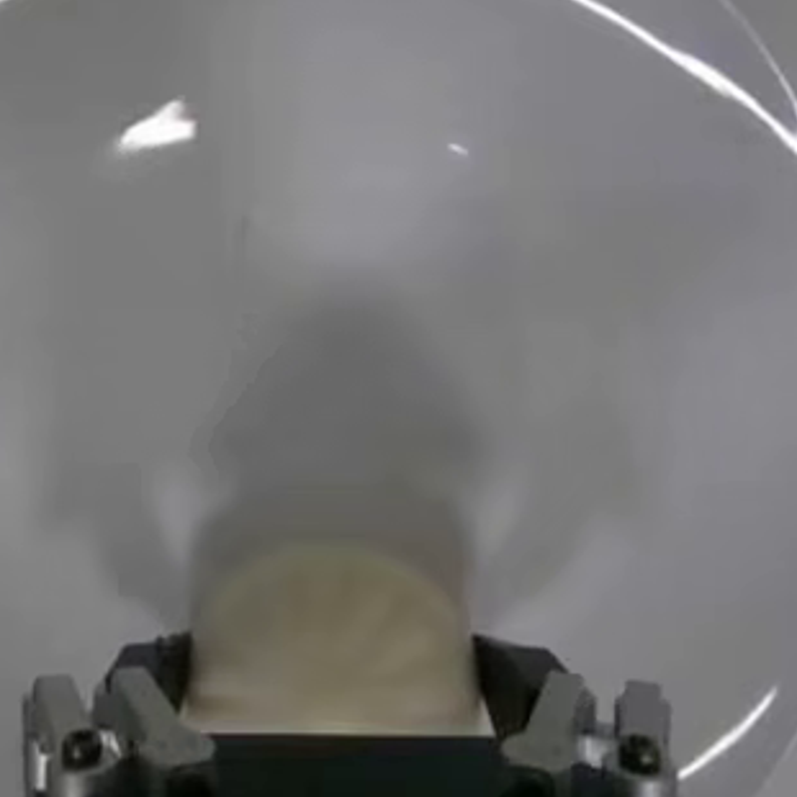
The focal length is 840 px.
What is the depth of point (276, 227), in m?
0.245
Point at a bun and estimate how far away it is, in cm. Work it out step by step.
Position in the image: (332, 636)
Edges: (194, 640), (471, 640)
Span in pixels = 471 - 194 = 277 px
Physical span ≈ 7.6 cm
Depth = focal length · physical span / span in pixels = 840 · 7.6 / 277 = 23.0 cm
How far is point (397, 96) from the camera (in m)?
0.244
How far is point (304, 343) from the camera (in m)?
0.245
